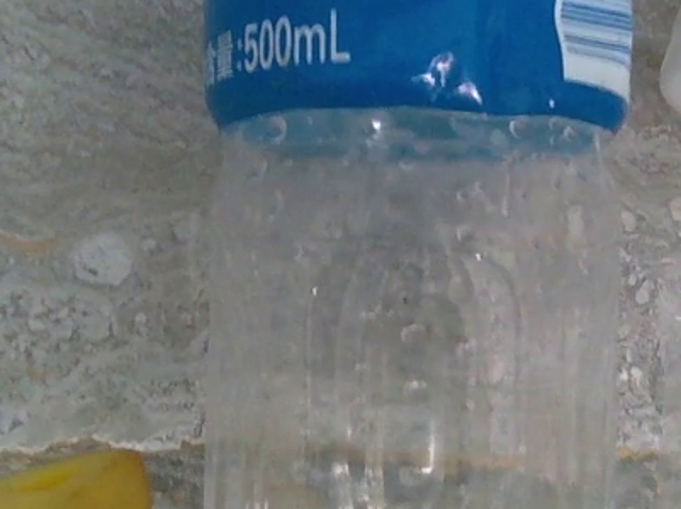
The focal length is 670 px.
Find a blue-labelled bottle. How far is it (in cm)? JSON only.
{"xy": [420, 12], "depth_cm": 8.0}
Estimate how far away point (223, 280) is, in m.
0.131
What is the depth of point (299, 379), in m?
0.134
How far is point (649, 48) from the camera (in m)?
0.151
